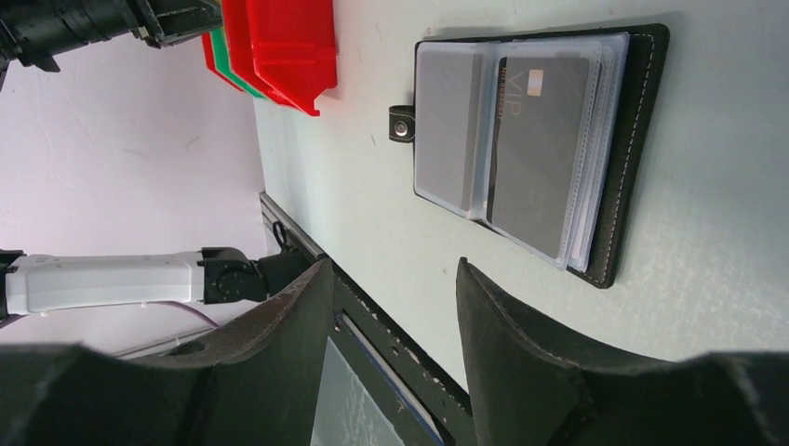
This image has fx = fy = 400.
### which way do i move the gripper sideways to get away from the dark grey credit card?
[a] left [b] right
[a] left

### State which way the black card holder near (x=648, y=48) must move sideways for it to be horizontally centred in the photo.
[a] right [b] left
[b] left

